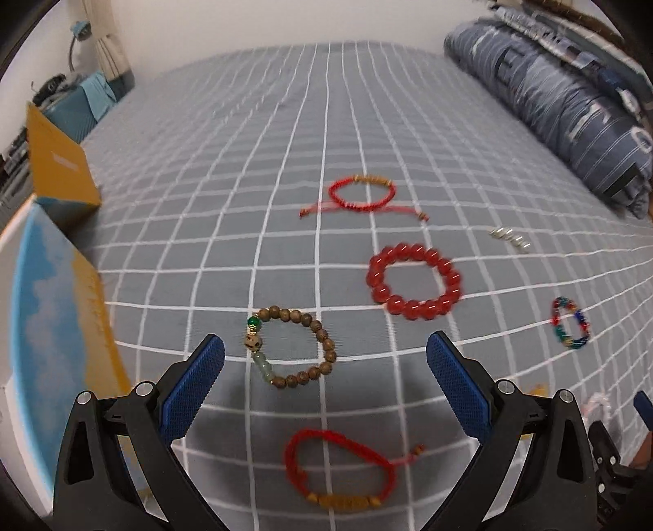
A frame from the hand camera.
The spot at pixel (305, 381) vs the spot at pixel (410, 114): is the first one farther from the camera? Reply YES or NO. NO
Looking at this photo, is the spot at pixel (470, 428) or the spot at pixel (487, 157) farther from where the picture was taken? The spot at pixel (487, 157)
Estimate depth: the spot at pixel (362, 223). Around 0.222 m
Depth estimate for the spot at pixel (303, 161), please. Around 0.290 m
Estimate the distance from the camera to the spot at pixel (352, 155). Around 0.297 m
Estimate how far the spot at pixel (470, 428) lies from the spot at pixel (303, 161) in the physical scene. Around 0.304 m
